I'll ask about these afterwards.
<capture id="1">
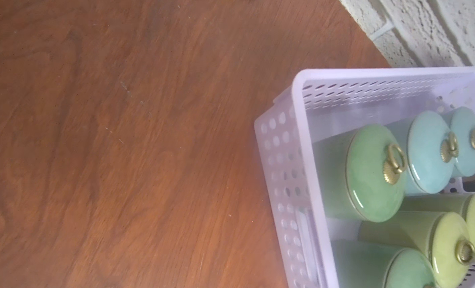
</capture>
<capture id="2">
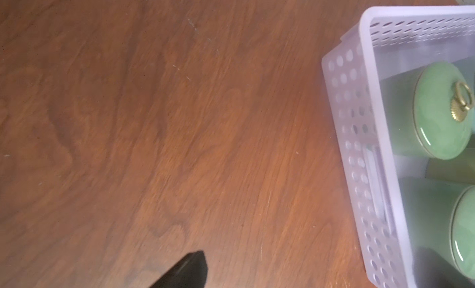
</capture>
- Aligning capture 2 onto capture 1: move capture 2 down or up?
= down
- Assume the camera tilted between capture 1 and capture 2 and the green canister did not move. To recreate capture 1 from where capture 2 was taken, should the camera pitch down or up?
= up
